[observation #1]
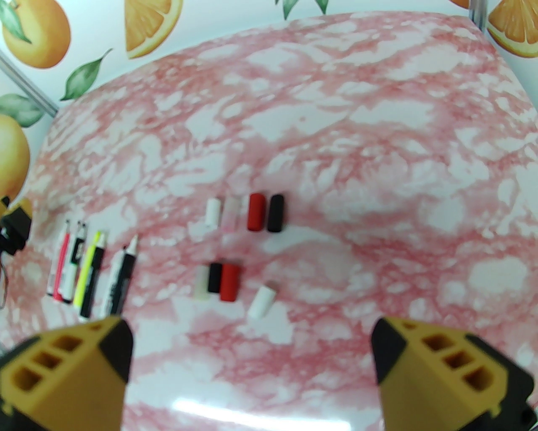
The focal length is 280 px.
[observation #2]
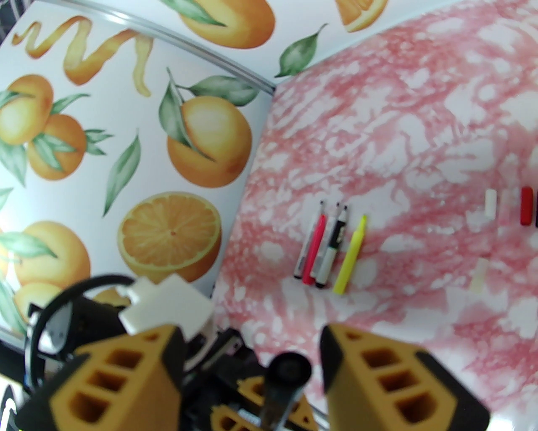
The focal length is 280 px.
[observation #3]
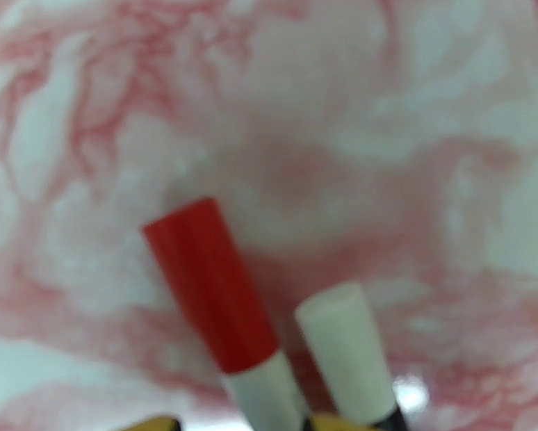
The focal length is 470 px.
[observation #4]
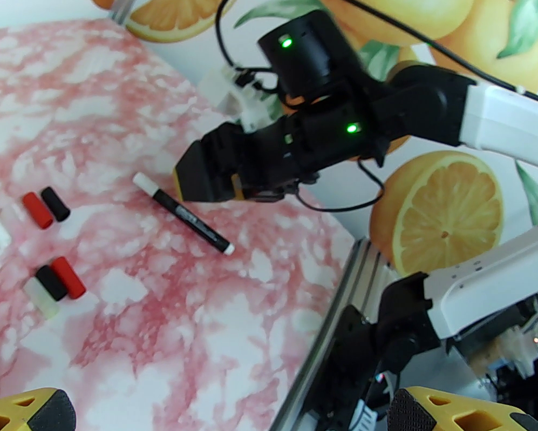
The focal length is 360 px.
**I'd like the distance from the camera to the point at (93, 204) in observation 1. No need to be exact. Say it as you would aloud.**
Forty centimetres.

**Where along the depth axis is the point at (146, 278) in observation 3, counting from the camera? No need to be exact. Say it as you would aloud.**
Eleven centimetres.

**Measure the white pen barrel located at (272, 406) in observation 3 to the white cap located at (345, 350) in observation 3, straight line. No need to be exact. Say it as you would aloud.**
Two centimetres.

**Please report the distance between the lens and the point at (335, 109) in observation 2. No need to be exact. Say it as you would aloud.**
Fifty-three centimetres.

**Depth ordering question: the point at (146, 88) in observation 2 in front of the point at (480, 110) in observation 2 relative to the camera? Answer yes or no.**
No.

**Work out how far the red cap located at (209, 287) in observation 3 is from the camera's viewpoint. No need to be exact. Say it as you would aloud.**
Ten centimetres.

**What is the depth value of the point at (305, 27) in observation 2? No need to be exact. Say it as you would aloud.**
Fifty-seven centimetres.

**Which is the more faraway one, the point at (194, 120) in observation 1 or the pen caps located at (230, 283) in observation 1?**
The point at (194, 120) in observation 1.

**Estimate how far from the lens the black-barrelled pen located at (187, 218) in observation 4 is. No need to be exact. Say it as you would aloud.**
Forty-one centimetres.

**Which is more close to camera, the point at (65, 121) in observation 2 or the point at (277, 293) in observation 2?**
The point at (277, 293) in observation 2.

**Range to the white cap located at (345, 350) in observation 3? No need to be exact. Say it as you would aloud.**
Ten centimetres.

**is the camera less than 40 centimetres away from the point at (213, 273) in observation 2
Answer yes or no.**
No.

